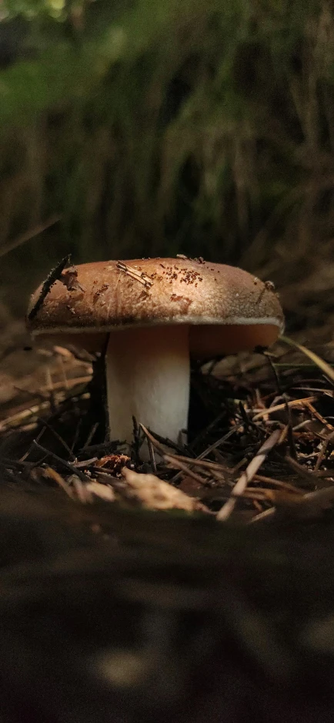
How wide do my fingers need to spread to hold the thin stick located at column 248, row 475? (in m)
0.004m
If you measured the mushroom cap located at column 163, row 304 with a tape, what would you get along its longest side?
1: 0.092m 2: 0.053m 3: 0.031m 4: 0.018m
1
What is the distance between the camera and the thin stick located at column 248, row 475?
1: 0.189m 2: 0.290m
1
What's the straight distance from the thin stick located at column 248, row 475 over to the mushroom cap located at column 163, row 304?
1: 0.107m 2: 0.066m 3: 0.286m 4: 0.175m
2
